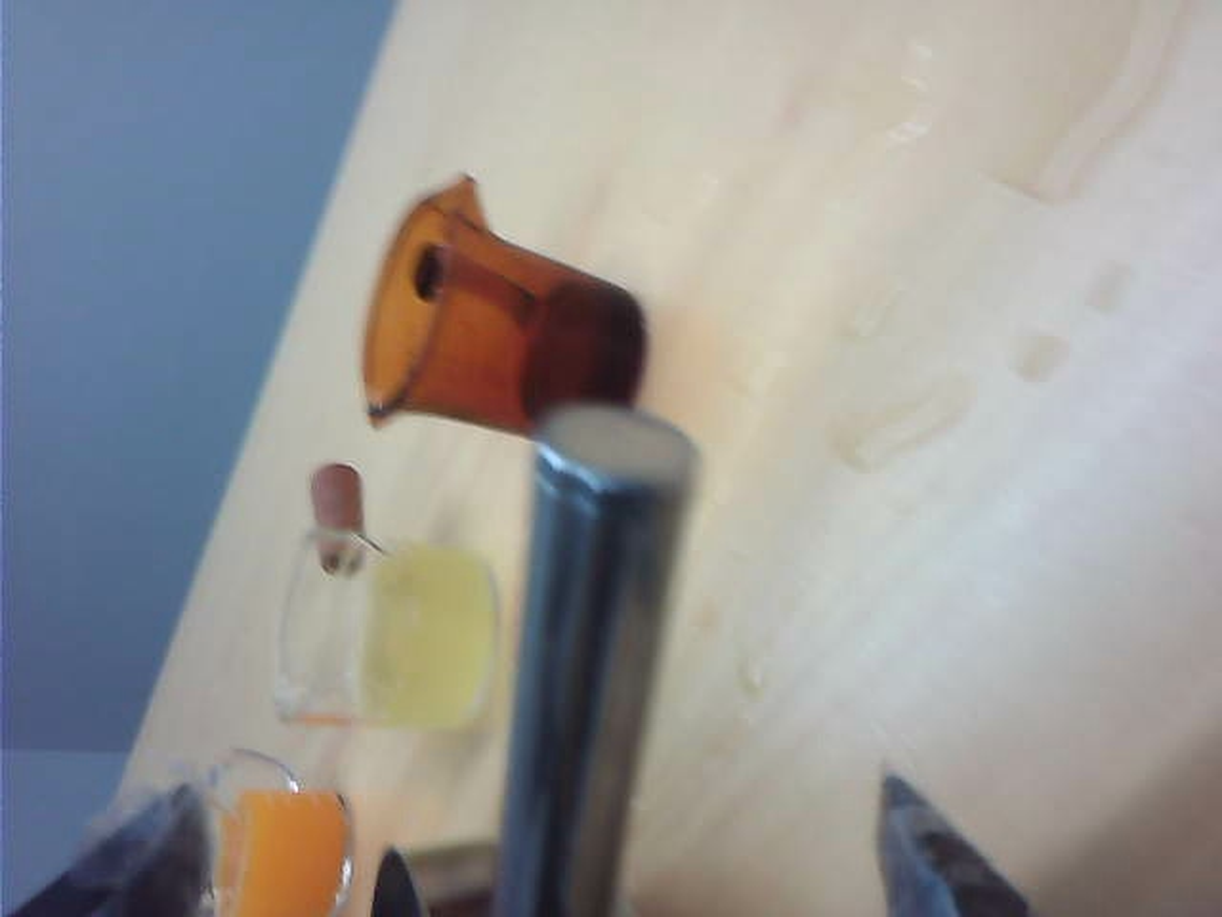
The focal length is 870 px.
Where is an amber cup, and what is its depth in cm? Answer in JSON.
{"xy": [485, 333], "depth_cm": 21.3}
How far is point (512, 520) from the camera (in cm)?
28.6
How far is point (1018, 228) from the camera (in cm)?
15.0
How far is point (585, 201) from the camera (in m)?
0.289
